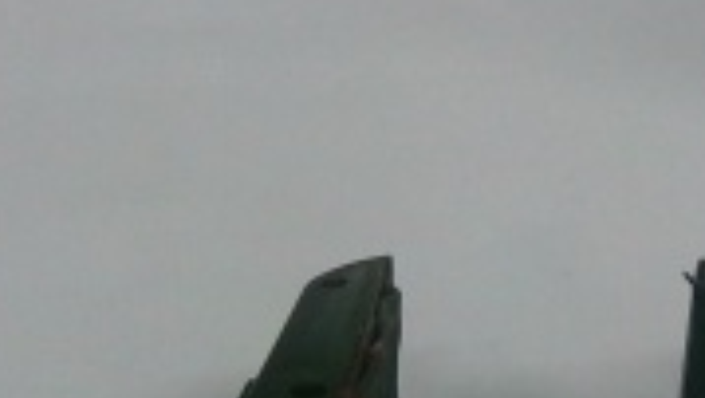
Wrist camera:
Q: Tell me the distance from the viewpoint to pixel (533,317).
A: 14.4 centimetres.
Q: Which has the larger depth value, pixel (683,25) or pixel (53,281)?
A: Pixel (683,25).
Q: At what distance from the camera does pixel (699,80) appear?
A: 18.9 centimetres.
